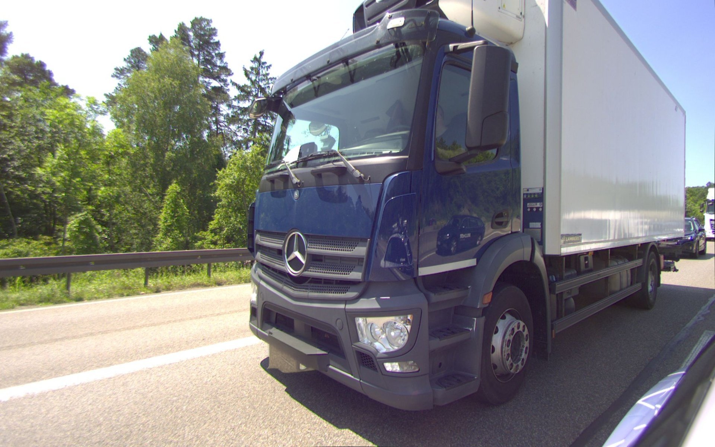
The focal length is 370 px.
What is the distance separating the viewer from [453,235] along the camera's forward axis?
2616 millimetres

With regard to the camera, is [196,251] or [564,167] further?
[196,251]

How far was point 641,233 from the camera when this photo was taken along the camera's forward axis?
553 centimetres

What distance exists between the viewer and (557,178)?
3530 mm

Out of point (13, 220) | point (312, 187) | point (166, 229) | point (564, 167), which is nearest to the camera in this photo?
point (312, 187)

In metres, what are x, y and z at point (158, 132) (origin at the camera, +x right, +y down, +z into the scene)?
(-14.05, -5.99, 26.65)

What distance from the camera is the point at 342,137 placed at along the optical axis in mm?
3046

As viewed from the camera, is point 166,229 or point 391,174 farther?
point 166,229

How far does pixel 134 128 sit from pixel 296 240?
26721mm

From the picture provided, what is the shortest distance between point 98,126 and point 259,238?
18.4 m

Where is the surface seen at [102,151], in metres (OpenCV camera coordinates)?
(-11.61, -3.03, 17.18)

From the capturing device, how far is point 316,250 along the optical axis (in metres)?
3.00

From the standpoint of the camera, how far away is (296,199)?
329cm

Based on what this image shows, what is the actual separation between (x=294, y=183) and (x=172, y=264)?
19.3 feet

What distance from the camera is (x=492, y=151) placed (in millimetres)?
3000

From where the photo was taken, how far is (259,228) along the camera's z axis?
3854 mm

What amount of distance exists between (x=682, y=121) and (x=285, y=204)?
8925 millimetres

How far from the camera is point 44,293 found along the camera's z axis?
6.87 metres

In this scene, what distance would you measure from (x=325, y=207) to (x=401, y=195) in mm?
715

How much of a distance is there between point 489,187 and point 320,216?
1351mm

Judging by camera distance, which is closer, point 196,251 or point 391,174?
point 391,174

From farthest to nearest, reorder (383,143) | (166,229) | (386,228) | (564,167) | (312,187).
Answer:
(166,229) → (564,167) → (312,187) → (383,143) → (386,228)

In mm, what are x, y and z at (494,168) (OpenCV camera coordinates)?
(1123, -382, 2924)
